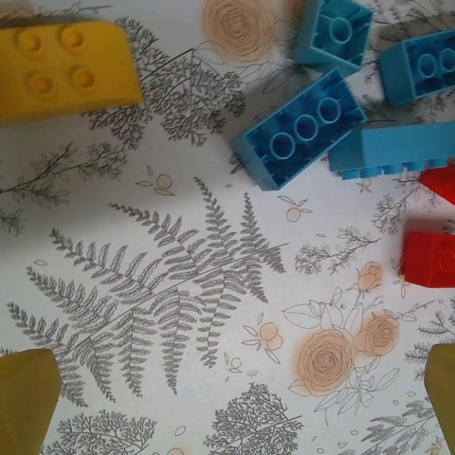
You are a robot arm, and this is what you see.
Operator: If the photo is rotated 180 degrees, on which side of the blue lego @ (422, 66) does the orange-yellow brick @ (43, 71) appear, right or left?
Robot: right
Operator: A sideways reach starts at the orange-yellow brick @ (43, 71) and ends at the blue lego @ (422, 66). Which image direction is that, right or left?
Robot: right
